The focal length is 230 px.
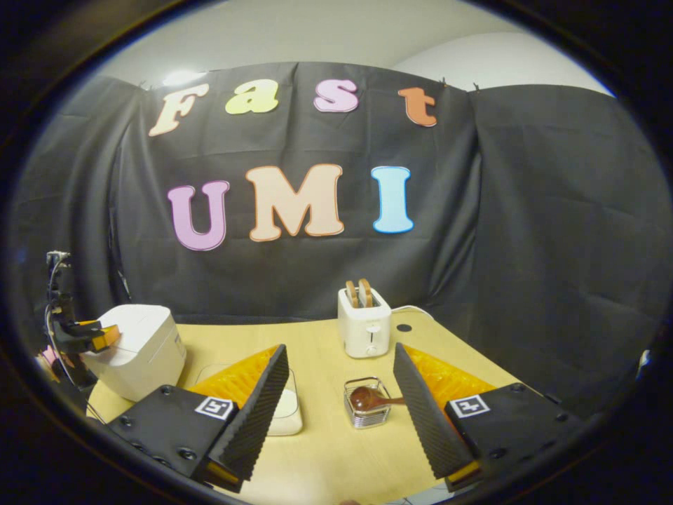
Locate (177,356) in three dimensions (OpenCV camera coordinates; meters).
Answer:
(-0.381, 0.274, 0.373)

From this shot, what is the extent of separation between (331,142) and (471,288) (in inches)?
37.93

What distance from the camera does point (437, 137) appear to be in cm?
85.1

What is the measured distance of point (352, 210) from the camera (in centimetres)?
82.6

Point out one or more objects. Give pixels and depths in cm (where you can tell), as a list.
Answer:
- wire chopstick holder (368, 416)
- toaster (364, 322): 51.3 cm
- wooden table (329, 449)

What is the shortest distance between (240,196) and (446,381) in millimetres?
812

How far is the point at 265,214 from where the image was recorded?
2.489 ft

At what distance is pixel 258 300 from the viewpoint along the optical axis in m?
0.819

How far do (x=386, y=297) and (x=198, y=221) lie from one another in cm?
80.0

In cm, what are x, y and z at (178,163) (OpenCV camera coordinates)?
(-59.8, -38.3, 62.5)

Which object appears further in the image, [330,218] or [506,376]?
[330,218]

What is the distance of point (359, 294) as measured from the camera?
0.652 meters

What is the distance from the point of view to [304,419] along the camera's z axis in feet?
1.067

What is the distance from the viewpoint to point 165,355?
1.067ft

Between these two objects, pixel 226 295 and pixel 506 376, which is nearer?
pixel 506 376

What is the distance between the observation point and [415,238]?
0.850 meters

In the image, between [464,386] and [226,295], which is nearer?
[464,386]

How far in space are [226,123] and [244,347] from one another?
89.1 centimetres
